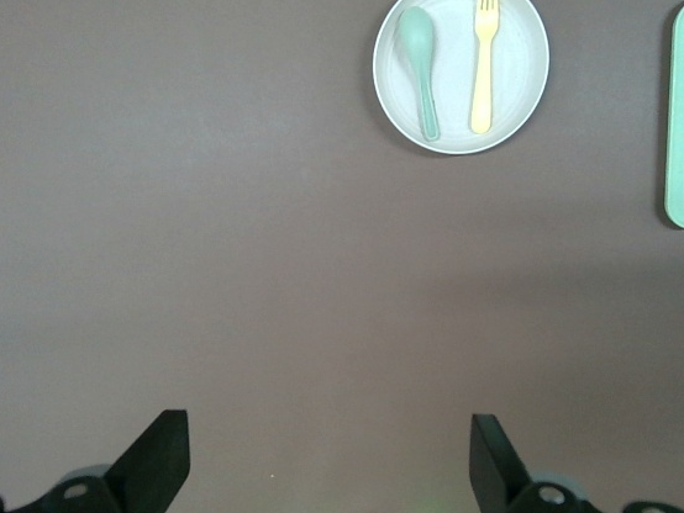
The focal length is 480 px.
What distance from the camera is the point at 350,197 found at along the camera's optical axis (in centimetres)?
60.2

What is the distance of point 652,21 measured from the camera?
1.747ft

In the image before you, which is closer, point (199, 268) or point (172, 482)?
point (172, 482)

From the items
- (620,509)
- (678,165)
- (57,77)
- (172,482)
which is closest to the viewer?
(172,482)

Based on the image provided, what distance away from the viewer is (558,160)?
571 millimetres

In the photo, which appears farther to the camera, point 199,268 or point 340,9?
point 199,268

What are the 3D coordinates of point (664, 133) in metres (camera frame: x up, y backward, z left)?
(0.147, -0.553, -0.386)

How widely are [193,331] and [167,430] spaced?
53.9 cm

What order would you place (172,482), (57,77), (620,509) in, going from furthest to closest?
(620,509) → (57,77) → (172,482)

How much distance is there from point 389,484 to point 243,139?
0.510m

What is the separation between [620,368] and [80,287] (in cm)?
72.8

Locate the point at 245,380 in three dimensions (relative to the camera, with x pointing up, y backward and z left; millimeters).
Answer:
(-171, -661, 133)

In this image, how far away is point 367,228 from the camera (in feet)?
1.990

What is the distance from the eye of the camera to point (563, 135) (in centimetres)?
56.5

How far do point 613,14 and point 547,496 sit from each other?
0.607 meters

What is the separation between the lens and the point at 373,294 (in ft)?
2.040

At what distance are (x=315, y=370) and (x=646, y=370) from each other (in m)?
0.438

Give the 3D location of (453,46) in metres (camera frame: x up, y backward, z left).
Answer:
(0.247, -0.556, -0.131)

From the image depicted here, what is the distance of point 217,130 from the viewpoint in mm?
599

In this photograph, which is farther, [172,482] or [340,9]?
[340,9]

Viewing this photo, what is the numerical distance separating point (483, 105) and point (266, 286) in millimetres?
352

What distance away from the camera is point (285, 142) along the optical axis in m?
0.595

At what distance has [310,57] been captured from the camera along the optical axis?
1.885ft
